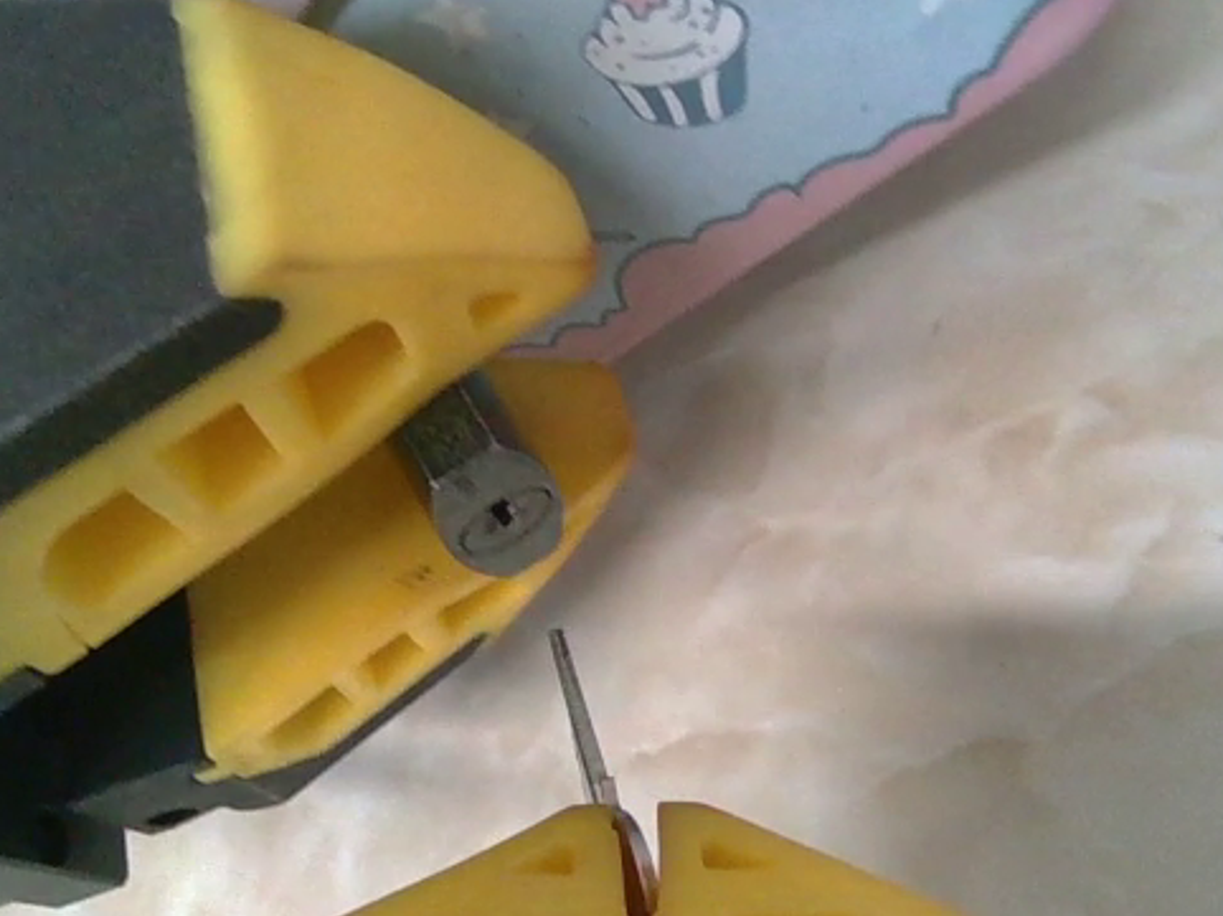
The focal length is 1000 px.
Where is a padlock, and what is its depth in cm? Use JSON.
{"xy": [475, 493], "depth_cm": 10.0}
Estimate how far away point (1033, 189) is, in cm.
13.8
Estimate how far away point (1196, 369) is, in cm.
11.4
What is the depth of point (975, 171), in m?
0.147
